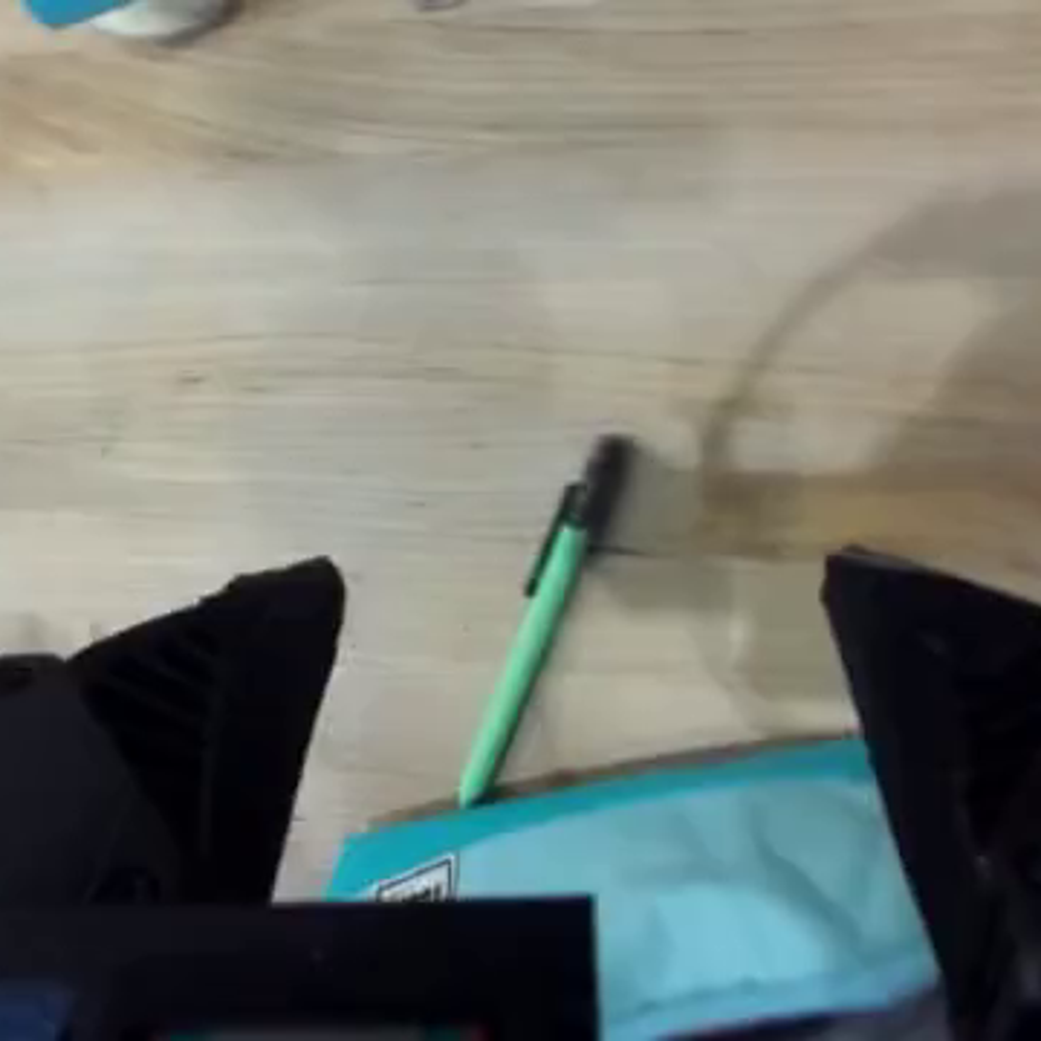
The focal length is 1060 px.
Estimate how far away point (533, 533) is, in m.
0.374
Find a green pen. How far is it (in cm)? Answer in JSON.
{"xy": [585, 504], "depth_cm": 35.9}
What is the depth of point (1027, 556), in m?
0.327
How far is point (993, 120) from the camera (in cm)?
32.1
